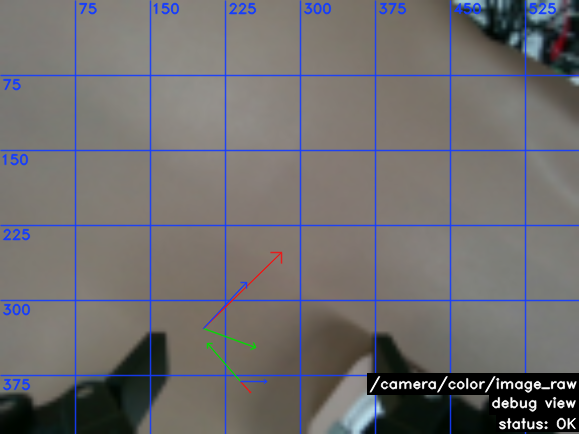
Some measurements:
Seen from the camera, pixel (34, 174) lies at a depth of 0.542 m.
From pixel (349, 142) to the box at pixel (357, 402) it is 0.344 m.
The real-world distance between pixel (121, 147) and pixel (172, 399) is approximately 0.406 m.
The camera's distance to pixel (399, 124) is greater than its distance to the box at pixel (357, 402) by 0.114 m.
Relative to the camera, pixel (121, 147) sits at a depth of 0.532 m.
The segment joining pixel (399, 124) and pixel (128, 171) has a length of 0.413 m.
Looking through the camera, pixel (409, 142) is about 0.512 m away.
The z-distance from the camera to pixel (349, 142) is 0.516 m.
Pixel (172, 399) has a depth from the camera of 0.560 m.
